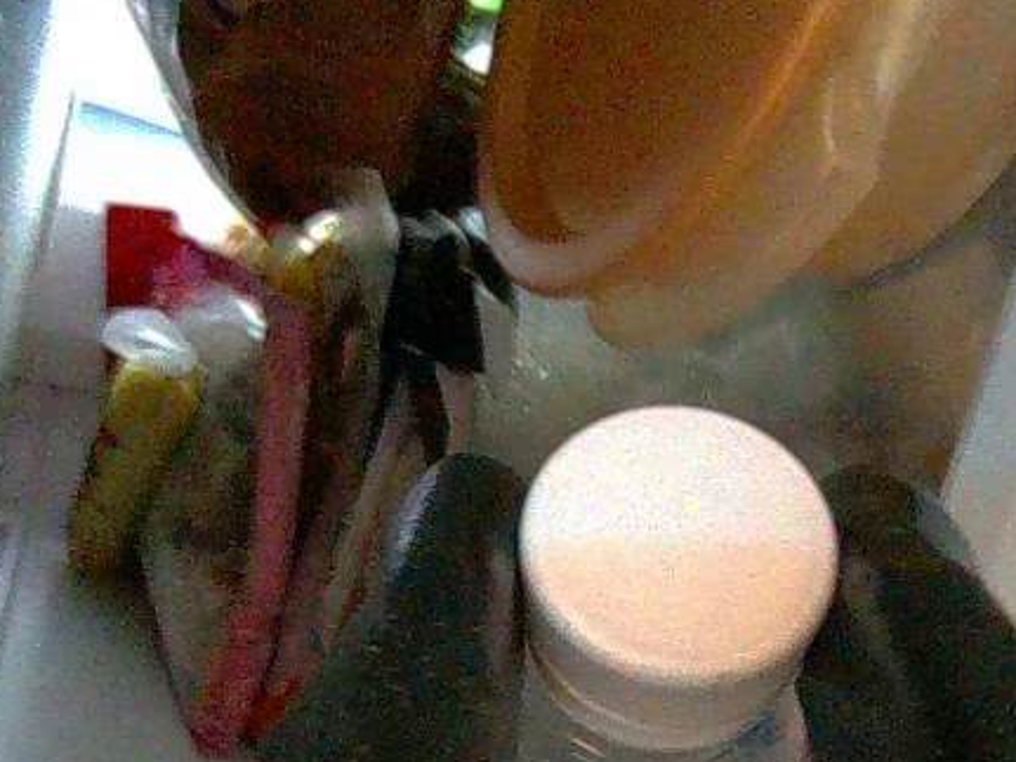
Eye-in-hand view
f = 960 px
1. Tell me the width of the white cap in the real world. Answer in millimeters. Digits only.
28
